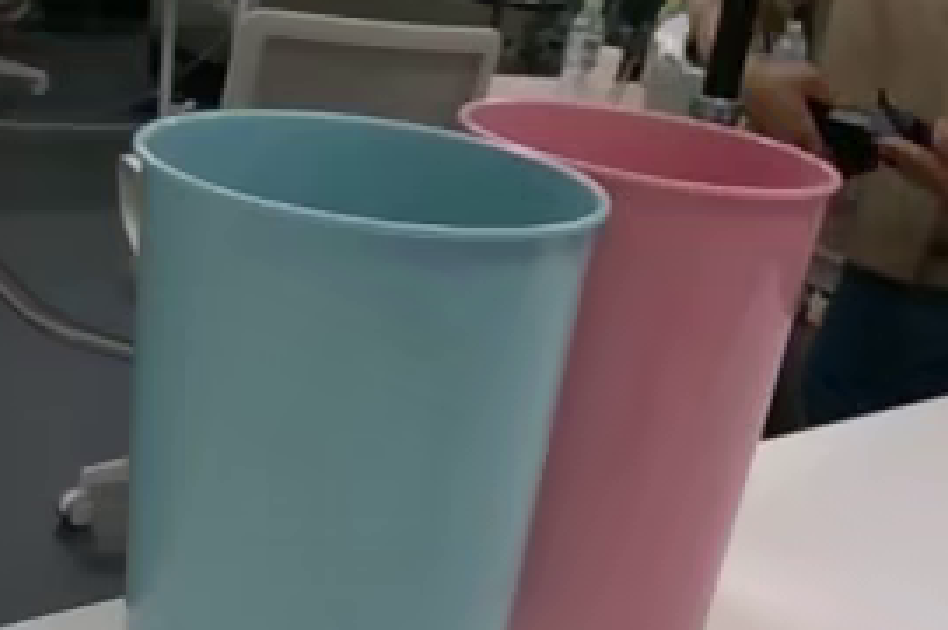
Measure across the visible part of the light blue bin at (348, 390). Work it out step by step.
Physical size ≈ 13.5 cm
Opposite edges: (130, 456), (539, 465)
Size in the image = √((539 − 130)² + (465 − 456)²) = 409 px
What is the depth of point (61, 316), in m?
3.192
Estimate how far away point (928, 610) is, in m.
0.694
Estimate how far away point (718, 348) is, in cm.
52.7
